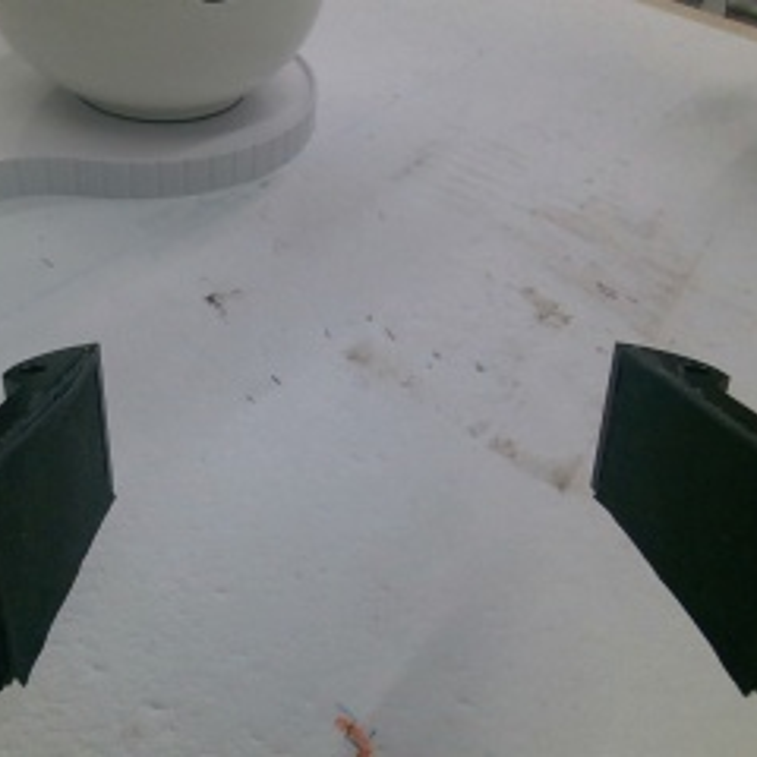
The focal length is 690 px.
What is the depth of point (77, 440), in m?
0.09
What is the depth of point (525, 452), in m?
0.20
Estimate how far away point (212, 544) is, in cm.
16.6
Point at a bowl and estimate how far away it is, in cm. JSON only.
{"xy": [152, 48], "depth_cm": 23.4}
